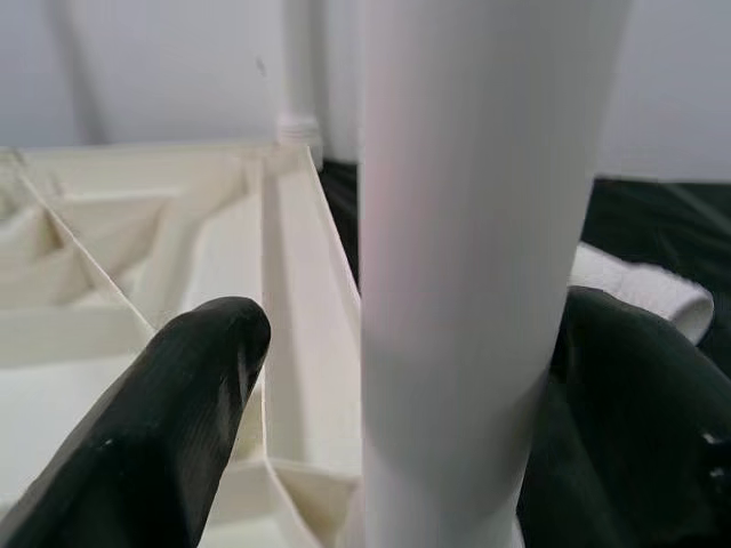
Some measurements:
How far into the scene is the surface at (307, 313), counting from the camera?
0.263 m

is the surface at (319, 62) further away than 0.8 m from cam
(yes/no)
no

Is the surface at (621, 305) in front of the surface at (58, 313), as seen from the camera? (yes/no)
yes

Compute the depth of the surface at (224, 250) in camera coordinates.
0.365 m

